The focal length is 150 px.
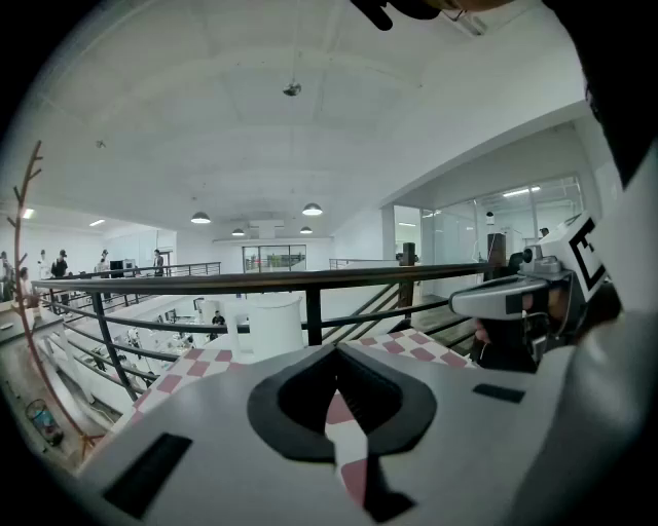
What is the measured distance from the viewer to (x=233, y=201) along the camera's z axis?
174.89 inches

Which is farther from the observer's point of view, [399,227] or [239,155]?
[399,227]

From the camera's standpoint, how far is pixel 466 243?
9.487 ft

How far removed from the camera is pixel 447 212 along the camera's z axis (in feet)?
10.703

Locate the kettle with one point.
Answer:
(276, 324)

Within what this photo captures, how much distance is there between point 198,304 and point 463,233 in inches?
337.73

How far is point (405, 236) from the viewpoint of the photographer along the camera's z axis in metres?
4.084

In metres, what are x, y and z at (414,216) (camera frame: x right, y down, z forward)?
(2.280, -1.370, 3.858)

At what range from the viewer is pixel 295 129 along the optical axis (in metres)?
2.401

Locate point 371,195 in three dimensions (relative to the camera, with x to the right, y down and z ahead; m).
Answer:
(0.886, -1.563, 3.210)

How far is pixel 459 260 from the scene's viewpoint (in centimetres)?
308.7

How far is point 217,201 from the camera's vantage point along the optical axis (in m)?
4.162

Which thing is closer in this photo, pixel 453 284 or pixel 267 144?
pixel 267 144

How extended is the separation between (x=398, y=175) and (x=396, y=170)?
0.351 ft

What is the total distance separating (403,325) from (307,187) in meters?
4.270

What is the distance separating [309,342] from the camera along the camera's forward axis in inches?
25.02

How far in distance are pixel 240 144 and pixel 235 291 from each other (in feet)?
11.830

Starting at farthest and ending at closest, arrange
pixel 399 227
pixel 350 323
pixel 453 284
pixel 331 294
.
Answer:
pixel 399 227, pixel 453 284, pixel 331 294, pixel 350 323
